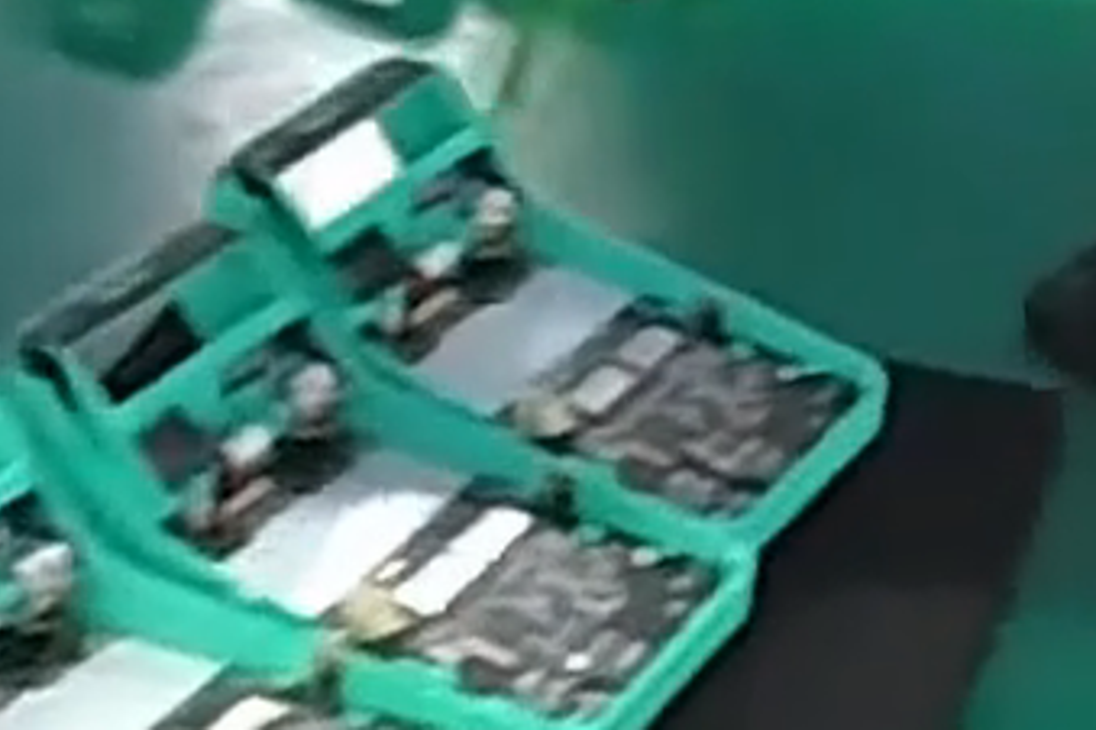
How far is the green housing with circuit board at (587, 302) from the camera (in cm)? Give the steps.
Edges: (253, 137), (808, 505)
True span ≈ 17.1 cm
Apparent span = √((808 - 253)² + (505 - 137)²) = 666 px
Focal length ≈ 2340 px
Distance = focal length × true span / apparent span = 2340 × 17.1 / 666 = 60.1 cm
